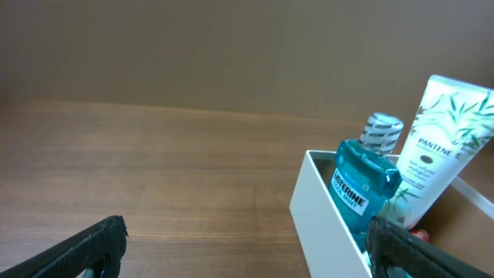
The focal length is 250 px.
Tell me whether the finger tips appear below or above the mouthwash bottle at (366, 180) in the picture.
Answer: below
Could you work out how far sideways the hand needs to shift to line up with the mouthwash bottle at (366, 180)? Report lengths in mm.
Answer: 121 millimeters right
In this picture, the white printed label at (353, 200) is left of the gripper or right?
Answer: right
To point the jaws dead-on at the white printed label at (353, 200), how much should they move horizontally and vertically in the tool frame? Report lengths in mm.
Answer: 116 millimeters right / 106 millimeters down
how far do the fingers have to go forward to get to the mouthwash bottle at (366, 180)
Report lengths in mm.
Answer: 138 millimeters
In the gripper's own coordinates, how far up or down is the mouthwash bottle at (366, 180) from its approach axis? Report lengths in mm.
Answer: 76 millimeters down
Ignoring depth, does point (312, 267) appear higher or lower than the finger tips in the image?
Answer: lower
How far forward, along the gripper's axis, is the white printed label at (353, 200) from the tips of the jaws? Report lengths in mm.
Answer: 144 millimeters
